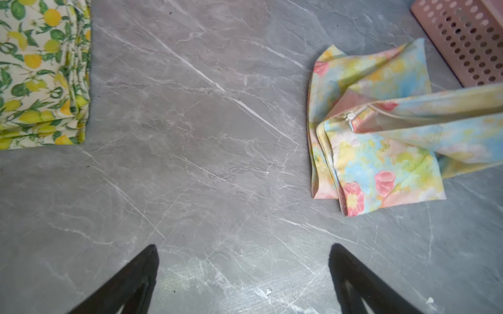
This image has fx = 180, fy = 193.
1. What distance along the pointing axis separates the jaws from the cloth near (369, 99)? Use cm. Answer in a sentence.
Measured along the approach axis, the fingertips are short of the cloth near (369, 99) by 20.2 centimetres.
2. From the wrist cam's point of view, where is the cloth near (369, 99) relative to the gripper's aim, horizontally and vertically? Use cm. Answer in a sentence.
Lining up the fingers on the cloth near (369, 99) means moving them 18.2 centimetres right and 3.8 centimetres up.
